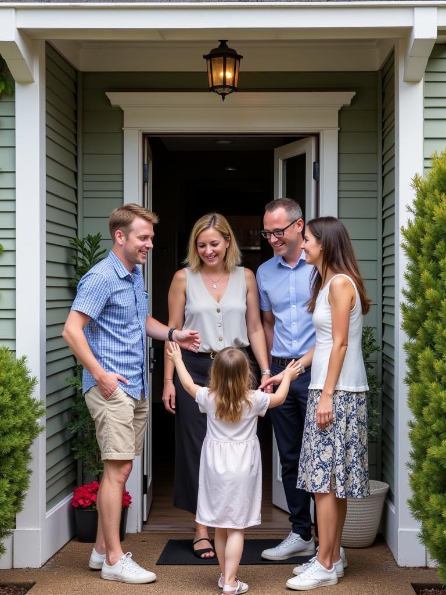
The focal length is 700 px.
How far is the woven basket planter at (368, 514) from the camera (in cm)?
377.5
